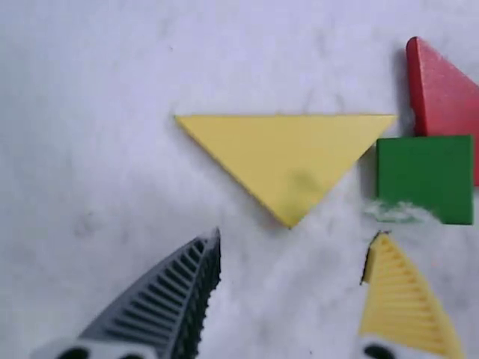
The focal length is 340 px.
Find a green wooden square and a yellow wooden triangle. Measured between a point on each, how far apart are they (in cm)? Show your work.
Green wooden square: pixel (425, 180), depth ≈ 12.6 cm
Yellow wooden triangle: pixel (288, 161), depth ≈ 12.8 cm
Difference in the image plane ≈ 5.0 cm
Depth difference = 12.8 - 12.6 = 0.2 cm
Distance = sqrt(difference in the image plane^2 + depth difference^2) = sqrt(5.0^2 + 0.2^2) = 5.0 cm
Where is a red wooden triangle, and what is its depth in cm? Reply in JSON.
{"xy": [442, 97], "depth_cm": 13.4}
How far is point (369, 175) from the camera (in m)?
0.14
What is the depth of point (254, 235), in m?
0.14
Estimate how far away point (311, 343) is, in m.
0.14
